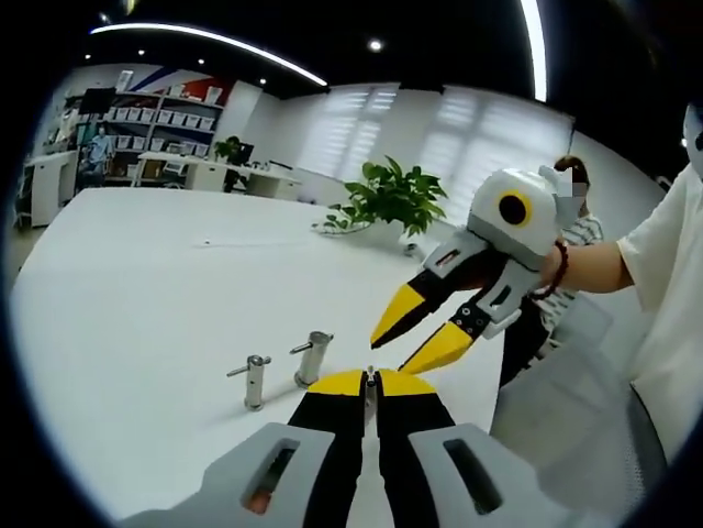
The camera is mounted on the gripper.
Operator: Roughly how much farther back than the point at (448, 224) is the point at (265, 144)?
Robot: Approx. 2.14 metres
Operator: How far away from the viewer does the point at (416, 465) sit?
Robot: Approx. 0.04 metres
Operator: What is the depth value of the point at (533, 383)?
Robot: Approx. 0.25 metres
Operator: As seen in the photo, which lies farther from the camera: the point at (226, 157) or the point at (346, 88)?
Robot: The point at (346, 88)
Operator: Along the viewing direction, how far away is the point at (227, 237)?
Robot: Approx. 0.48 metres
